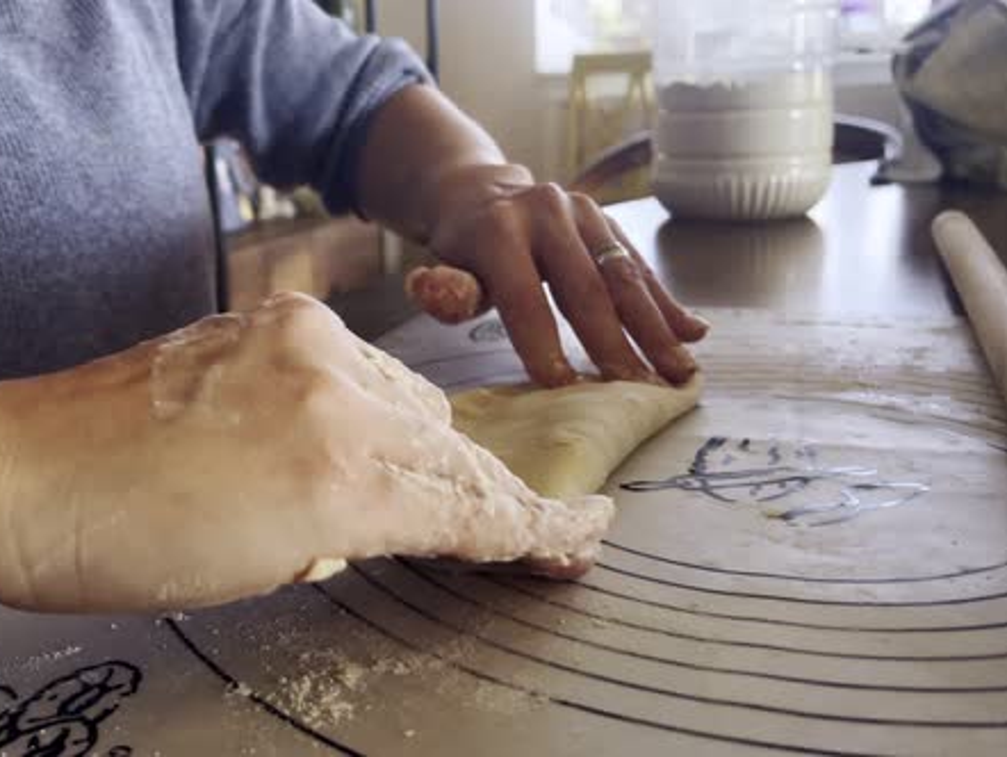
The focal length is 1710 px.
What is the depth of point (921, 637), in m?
0.571
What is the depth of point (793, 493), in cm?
66.8
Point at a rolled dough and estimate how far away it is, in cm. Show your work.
Location: (568, 427)
Opposite edges: (459, 429), (696, 402)
Span in pixels = √((696 - 459)² + (429 - 402)²) = 239 px
True span ≈ 10.0 cm
Distance from the camera = focal length × true span / span in pixels = 1710 × 10.0 / 239 = 71.5 cm
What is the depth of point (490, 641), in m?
0.578
